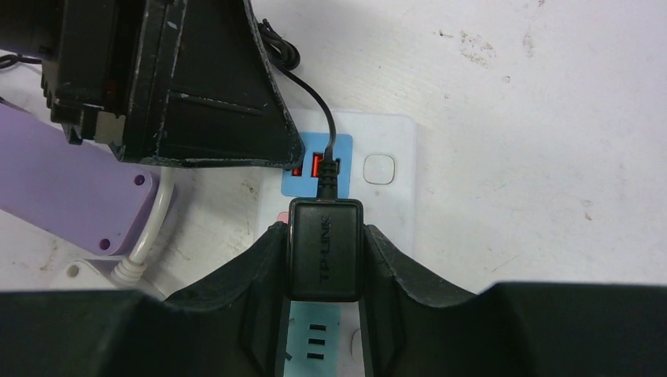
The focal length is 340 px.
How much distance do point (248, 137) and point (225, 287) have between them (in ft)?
0.255

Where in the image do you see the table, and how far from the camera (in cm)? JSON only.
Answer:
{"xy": [535, 118], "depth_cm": 20.2}

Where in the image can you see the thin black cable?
[317,94]

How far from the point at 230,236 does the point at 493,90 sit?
0.591 feet

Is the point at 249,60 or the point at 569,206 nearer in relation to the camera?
the point at 249,60

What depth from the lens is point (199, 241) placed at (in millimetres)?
199

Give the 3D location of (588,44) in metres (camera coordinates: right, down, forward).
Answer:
(0.160, -0.089, 0.209)

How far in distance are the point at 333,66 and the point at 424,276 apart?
16.5 cm

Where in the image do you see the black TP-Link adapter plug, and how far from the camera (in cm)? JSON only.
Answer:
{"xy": [325, 263], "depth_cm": 11.5}

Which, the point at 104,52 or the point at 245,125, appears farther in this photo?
the point at 245,125

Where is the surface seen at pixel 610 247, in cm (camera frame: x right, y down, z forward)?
(15.3, 3.3, 18.5)

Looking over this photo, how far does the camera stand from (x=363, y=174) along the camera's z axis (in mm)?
166

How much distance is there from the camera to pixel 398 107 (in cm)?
20.8

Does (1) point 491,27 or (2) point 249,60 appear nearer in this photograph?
(2) point 249,60

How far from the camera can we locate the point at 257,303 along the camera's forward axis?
82 millimetres

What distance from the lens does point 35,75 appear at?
0.749 ft

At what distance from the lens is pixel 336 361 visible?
162mm

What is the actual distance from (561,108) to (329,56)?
0.145 m

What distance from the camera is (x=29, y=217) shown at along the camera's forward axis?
0.173 meters

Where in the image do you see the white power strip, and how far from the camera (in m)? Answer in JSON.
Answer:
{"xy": [397, 204], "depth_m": 0.162}

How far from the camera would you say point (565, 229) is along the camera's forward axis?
0.188 m
